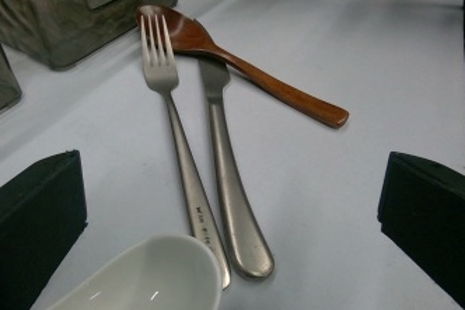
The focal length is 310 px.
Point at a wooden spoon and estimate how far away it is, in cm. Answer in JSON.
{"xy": [191, 39], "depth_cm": 23.8}
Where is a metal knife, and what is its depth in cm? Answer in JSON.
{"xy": [251, 255], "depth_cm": 13.6}
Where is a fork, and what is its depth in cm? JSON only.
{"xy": [160, 69], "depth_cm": 22.1}
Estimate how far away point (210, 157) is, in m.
0.176
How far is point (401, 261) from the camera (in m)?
0.144
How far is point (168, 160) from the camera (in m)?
0.173
